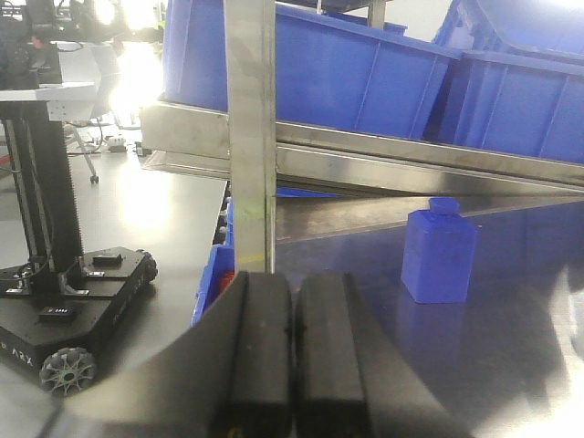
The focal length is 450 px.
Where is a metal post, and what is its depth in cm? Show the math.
Location: (250, 20)
Edges: (230, 136), (275, 135)
Size in pixels = sqrt((275 - 230)^2 + (136 - 135)^2) = 45 px
Actual size: about 6.1 cm
Distance from the camera = focal length * actual size / size in pixels = 450 * 6.1 / 45 = 61.0 cm
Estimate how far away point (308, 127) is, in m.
0.672
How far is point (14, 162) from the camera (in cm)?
132.5
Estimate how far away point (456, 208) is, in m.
0.383
